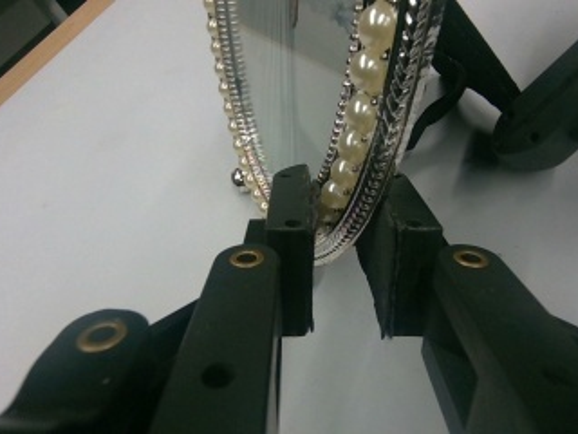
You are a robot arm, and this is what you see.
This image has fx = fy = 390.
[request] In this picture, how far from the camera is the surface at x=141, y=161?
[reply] 22 cm
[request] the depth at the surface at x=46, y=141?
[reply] 26 cm
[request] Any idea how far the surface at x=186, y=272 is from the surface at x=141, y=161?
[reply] 8 cm
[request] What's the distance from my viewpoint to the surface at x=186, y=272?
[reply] 17 cm
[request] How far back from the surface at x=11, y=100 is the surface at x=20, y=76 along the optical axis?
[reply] 6 cm
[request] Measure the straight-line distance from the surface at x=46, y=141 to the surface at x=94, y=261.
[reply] 12 cm
